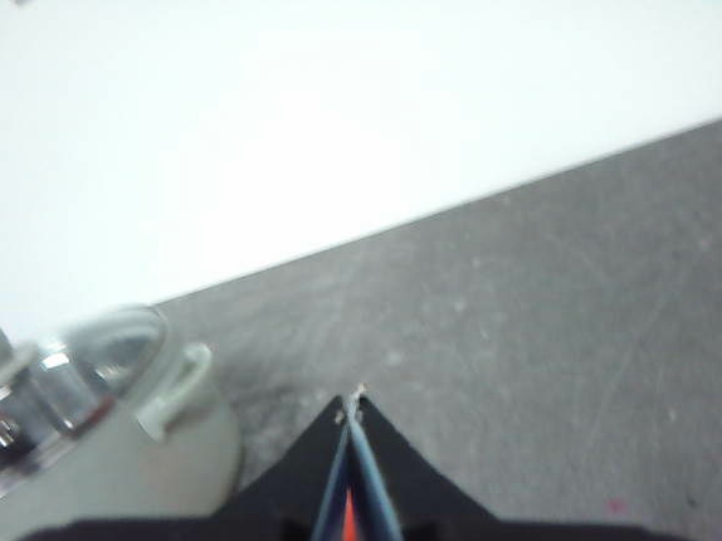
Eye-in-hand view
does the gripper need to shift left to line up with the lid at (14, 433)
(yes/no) yes
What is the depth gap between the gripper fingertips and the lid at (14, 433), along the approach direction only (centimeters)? 28.1 centimeters
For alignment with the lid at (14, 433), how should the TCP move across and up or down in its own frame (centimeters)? 27.3 centimeters to the left, 19.8 centimeters down
